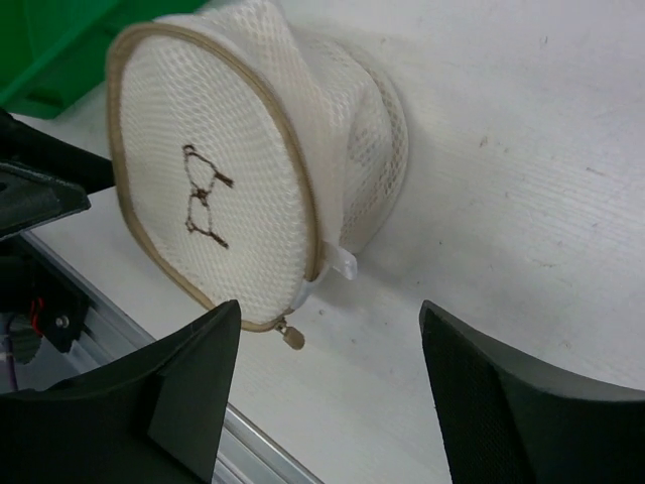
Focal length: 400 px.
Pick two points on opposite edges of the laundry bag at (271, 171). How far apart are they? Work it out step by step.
Physical span ≈ 18.4 cm
Opposite edges: (105, 69), (374, 234)
Apparent span = √((374 - 105)² + (234 - 69)²) = 316 px
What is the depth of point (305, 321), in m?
0.302
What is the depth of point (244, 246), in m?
0.204
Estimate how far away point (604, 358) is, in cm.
21.7
